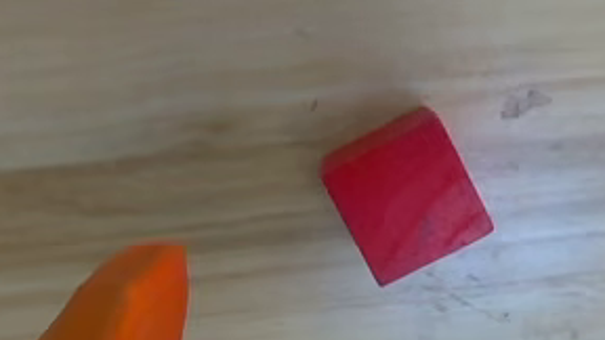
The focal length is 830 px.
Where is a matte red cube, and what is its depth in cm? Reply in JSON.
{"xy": [400, 189], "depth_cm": 24.6}
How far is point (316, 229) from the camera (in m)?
0.290
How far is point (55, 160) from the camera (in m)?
0.281
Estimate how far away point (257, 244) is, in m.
0.290
